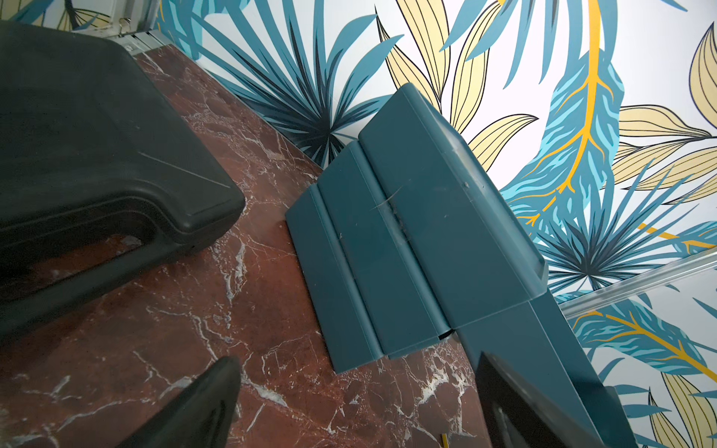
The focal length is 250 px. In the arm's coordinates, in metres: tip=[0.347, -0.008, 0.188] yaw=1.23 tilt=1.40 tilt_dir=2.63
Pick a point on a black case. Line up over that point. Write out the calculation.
Black case: at (108, 167)
Going straight down, the gripper lands at: (183, 442)
Gap right in the image: about -0.132 m
Gap up in the image: about 0.113 m
Image right, in the arm's axes = (cos(yaw), sin(yaw)) = (cos(1.23), sin(1.23)) = (0.334, 0.942)
Image up, in the arm's axes = (-sin(yaw), cos(yaw)) = (-0.942, 0.334)
Move = gap right * image right + gap up * image up = -0.132 * (0.334, 0.942) + 0.113 * (-0.942, 0.334) = (-0.151, -0.087) m
Goal = tip + move = (0.347, -0.008) + (-0.151, -0.087) = (0.196, -0.095) m
Distance to move = sqrt((-0.151)^2 + (-0.087)^2) = 0.174 m
Lined up before the move (within 0.02 m)? 0.174 >= 0.02, so no
